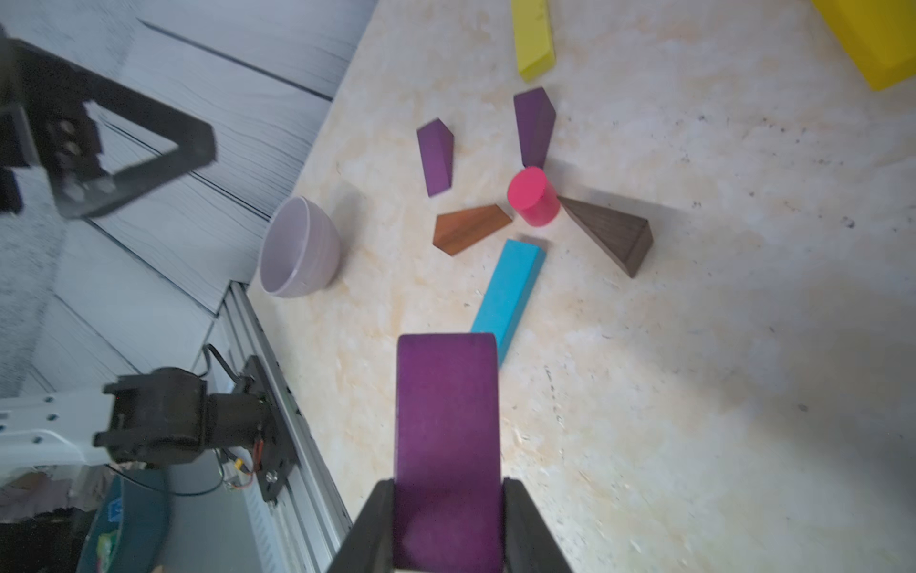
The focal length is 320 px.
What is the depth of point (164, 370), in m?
0.347
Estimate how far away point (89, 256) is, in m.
0.518
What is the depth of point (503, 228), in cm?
27.0
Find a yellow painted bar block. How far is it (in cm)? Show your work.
Pixel: (536, 56)
Edges: (515, 41), (551, 37)
Size in the image = √((551 − 515)² + (41 − 37)²) = 36 px
Real size ≈ 3.1 cm
Depth = focal length × real size / size in the image = 320 × 3.1 / 36 = 27.6 cm
